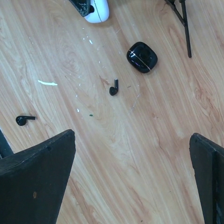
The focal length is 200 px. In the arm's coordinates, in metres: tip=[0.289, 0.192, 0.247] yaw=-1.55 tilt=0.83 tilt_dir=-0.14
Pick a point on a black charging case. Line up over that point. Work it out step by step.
Black charging case: pixel (141, 57)
Where the gripper would land: (118, 113)
Error right in the picture ≈ 0.041 m
Error up in the picture ≈ 0.100 m
Picture right, in the arm's axes = (cos(yaw), sin(yaw)) = (cos(-1.55), sin(-1.55)) = (0.021, -1.000)
Picture up, in the arm's axes = (-sin(yaw), cos(yaw)) = (1.000, 0.021)
Move = error right × picture right + error up × picture up = 0.041 × (0.021, -1.000) + 0.100 × (1.000, 0.021) = (0.101, -0.039) m
Goal = tip + move = (0.289, 0.192) + (0.101, -0.039) = (0.390, 0.153) m
Distance to move = √(0.101² + (-0.039)²) = 0.108 m
Lined up to begin with (within 0.02 m)? 0.108 ≥ 0.02, so no
